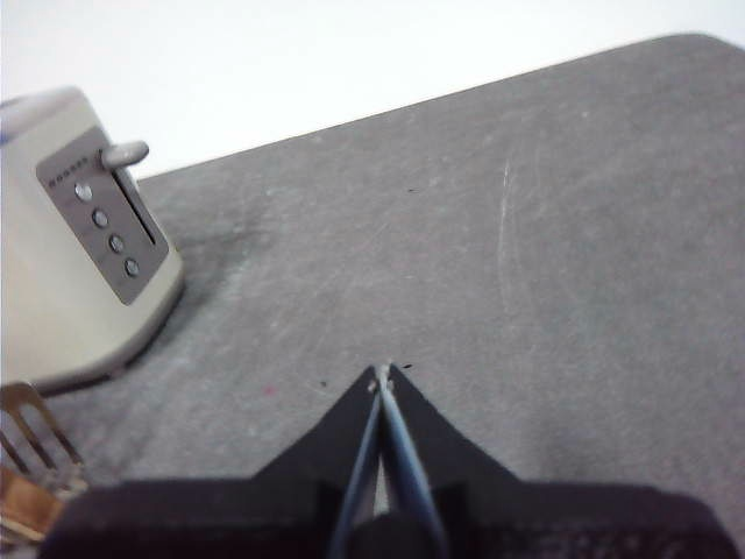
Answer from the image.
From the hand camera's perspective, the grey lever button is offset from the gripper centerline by 0.019 m up.
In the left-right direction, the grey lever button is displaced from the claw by 0.180 m to the left.
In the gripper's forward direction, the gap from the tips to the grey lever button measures 0.275 m.
